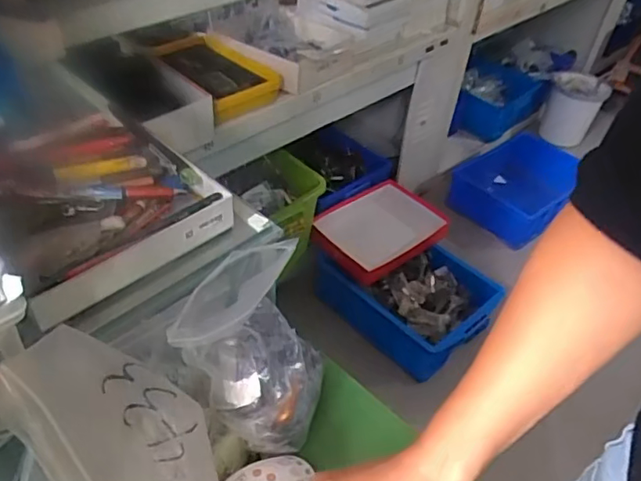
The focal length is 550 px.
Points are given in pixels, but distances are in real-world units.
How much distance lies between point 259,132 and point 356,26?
0.407 metres

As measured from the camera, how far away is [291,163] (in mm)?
1433

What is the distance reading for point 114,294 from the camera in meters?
0.400

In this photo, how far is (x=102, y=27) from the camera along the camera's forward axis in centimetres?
91.3

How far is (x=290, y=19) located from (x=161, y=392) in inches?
47.78

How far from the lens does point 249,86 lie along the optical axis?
3.669ft

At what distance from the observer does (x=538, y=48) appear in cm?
238.4

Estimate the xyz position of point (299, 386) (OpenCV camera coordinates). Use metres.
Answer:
(-0.018, 0.121, 0.460)

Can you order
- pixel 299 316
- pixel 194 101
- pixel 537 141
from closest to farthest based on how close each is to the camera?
pixel 194 101 < pixel 299 316 < pixel 537 141

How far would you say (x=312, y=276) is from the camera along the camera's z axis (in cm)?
137.3

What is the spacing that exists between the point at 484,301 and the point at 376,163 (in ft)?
1.756

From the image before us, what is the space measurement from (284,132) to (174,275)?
0.870 meters

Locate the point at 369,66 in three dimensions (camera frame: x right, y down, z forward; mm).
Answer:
(117, -423, 1360)

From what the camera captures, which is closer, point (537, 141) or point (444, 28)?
point (444, 28)

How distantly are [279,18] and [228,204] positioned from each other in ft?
3.426

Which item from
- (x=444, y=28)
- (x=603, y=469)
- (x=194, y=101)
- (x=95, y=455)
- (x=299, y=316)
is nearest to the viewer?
(x=95, y=455)

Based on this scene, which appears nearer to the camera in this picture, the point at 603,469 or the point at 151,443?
the point at 151,443

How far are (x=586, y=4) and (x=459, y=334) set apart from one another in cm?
178.8

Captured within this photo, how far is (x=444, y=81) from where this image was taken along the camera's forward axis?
1.703 meters

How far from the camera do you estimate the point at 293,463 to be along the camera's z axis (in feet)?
1.464

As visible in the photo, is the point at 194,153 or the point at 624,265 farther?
the point at 194,153

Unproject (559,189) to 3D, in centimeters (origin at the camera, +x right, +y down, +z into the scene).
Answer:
(87.8, -18.6, 210.0)

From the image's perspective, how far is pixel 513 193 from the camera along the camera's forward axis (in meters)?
2.078
